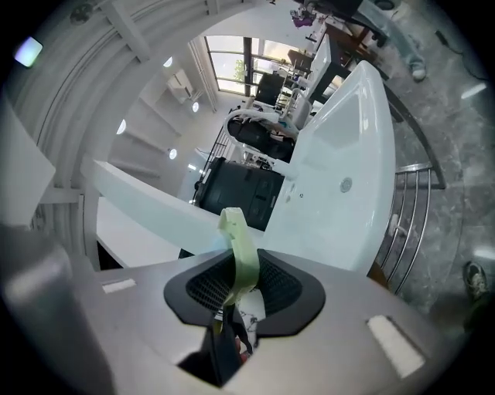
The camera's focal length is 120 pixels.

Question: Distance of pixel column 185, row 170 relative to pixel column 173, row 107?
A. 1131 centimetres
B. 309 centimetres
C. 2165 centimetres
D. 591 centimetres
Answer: B

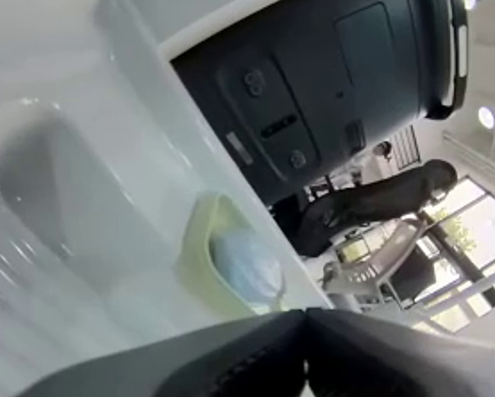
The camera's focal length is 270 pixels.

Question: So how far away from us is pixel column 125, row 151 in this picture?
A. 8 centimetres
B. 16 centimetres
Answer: B

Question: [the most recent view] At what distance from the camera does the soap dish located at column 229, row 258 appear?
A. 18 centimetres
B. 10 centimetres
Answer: A

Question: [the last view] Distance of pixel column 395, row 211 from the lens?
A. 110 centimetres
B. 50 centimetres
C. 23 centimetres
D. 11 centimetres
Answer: A

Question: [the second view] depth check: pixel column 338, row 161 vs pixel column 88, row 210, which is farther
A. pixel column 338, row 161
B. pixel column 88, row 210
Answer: A

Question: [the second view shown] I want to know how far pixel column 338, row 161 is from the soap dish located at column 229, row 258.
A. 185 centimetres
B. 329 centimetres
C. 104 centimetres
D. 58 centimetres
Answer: D

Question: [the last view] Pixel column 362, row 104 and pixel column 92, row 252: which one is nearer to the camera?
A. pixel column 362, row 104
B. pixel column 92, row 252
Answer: B

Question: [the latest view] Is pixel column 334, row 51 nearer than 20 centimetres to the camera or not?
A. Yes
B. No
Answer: B

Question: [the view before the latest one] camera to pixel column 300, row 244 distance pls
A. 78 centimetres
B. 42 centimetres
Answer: B

